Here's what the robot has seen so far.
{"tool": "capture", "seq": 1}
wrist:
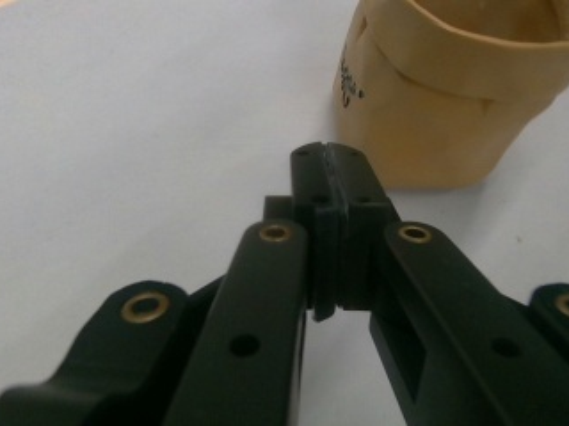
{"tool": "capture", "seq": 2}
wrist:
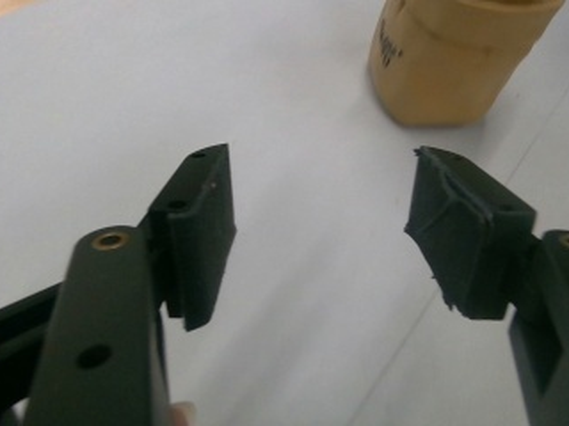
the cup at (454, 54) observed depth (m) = 0.175
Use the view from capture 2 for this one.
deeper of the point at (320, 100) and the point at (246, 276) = point at (320, 100)
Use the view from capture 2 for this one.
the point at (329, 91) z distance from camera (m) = 0.229
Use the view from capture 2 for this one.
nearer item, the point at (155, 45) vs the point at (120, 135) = point at (120, 135)
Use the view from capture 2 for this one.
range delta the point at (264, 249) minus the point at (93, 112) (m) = -0.035
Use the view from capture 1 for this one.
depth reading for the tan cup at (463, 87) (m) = 0.104
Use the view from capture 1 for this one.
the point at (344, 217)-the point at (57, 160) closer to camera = point at (344, 217)
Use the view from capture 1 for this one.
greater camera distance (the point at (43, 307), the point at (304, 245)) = point at (43, 307)
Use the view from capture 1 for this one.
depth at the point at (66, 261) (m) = 0.138
